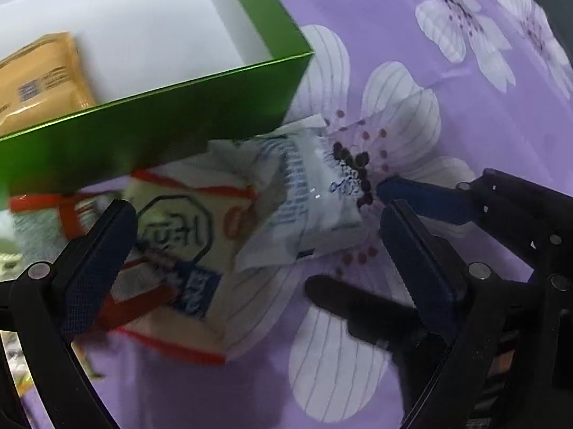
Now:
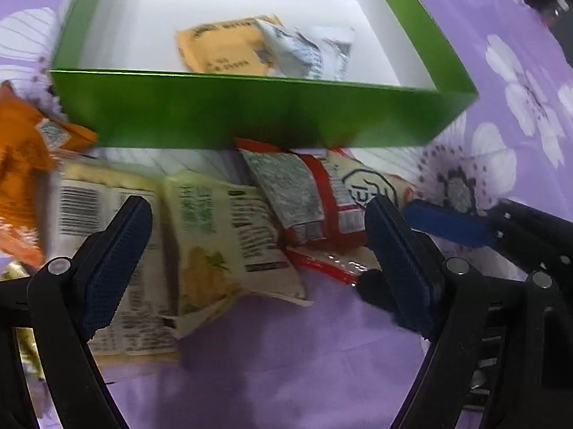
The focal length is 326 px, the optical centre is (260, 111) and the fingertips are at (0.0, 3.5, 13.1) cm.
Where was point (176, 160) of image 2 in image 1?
out of view
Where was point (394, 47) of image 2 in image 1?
[227, 7]
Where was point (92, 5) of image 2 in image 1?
out of view
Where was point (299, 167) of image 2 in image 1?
[52, 229]
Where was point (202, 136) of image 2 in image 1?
out of view
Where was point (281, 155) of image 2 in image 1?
[41, 213]
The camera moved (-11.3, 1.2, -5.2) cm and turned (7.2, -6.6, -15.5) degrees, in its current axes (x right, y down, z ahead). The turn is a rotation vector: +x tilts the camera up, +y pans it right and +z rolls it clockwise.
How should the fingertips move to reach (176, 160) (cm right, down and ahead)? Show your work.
Same point in image 1: out of view, so can't triangulate
Depth by eye ~ 19.4 cm
Right of the camera = (x - centre x) * depth / focal length = (176 - 260) * 19.4 / 326 = -5.0 cm
Down from the camera = (y - centre y) * depth / focal length = (160 - 111) * 19.4 / 326 = 2.9 cm
Offset = (right, down, depth) - fingertips = (-5.0, 2.9, 19.4) - (0.0, 3.5, 13.1) = (-5.0, -0.6, 6.3) cm
Between the fingers? no
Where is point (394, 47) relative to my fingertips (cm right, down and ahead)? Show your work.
Same point in image 1: (227, 7)
Lens distortion: too large to triangulate
Depth by eye ~ 29.8 cm
Right of the camera ~ 13.3 cm
Down from the camera ~ -6.4 cm
Offset = (right, down, depth) - fingertips = (13.3, -6.4, 29.8) - (0.0, 3.5, 13.1) = (13.3, -9.9, 16.7) cm
Between the fingers? no
